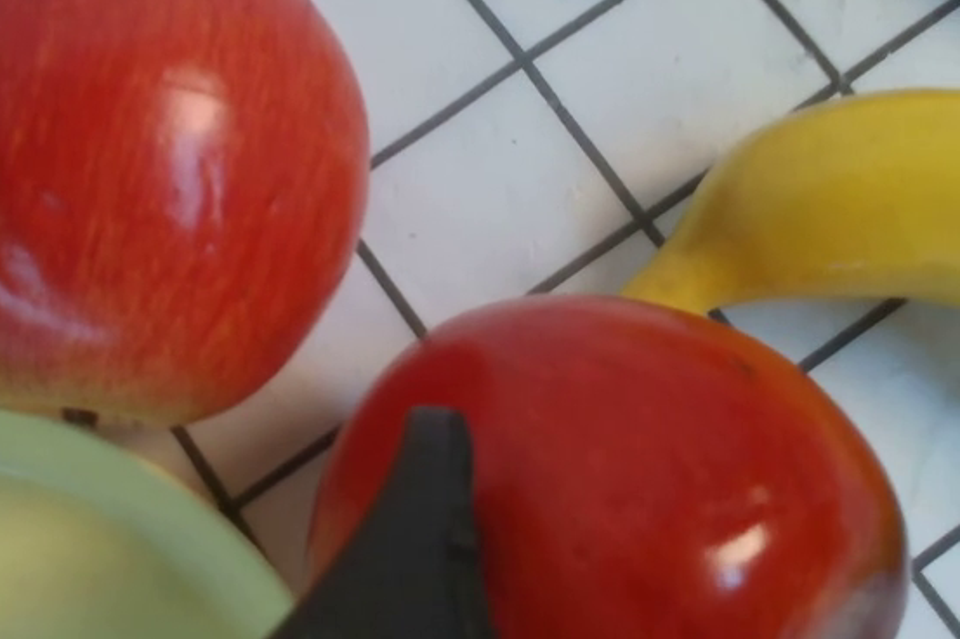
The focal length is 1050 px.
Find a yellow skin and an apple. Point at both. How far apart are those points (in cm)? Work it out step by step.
Yellow skin: at (834, 202), depth ≈ 15.8 cm
Apple: at (110, 138), depth ≈ 13.0 cm
Gap in the image plane ≈ 10.1 cm
Depth gap = 15.8 - 13.0 = 2.8 cm
Straight-line distance = √(gap in the image plane² + depth gap²) = √(10.1² + 2.8²) = 10.5 cm
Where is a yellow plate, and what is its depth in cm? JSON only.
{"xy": [19, 553], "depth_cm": 18.7}
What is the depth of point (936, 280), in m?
0.156
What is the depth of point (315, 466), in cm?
19.3
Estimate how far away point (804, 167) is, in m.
0.160
